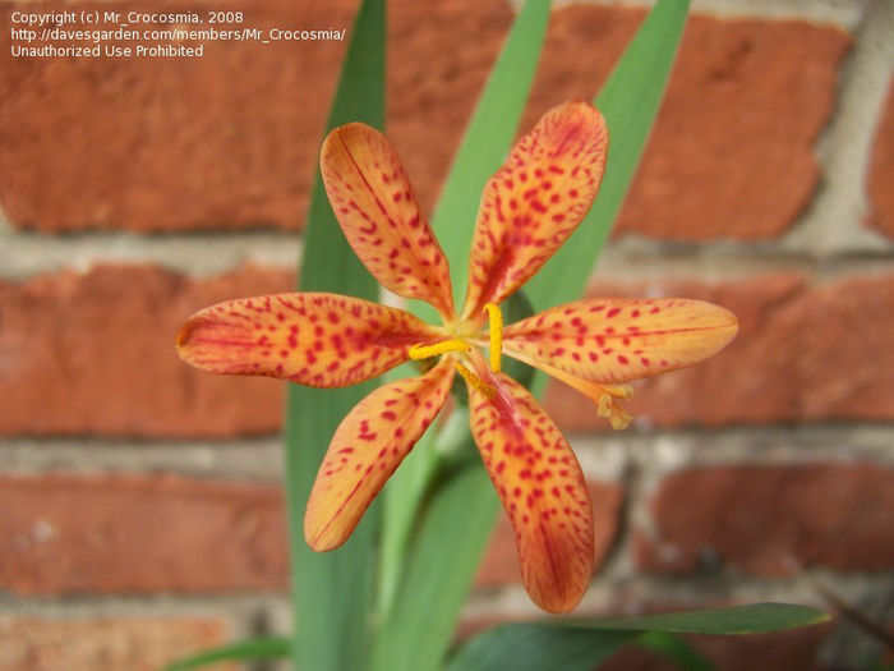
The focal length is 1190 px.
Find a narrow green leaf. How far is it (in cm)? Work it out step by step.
Position in the image: (720, 619)
Edges: (580, 626), (828, 614)
Span in the image = sqrt((828 - 580)^2 + (626 - 614)^2) = 248 px
Physical span ≈ 2.3 cm
Distance = focal length * physical span / span in the image = 1190 * 2.3 / 248 = 11.0 cm
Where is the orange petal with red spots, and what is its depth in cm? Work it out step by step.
Position in the image: (300, 339)
Edges: (178, 339), (441, 336)
Span in the image = sqrt((441 - 178)^2 + (339 - 336)^2) = 263 px
Physical span ≈ 2.4 cm
Distance = focal length * physical span / span in the image = 1190 * 2.4 / 263 = 10.9 cm
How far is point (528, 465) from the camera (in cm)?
11.3
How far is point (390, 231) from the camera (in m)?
0.11
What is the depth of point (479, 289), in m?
0.12
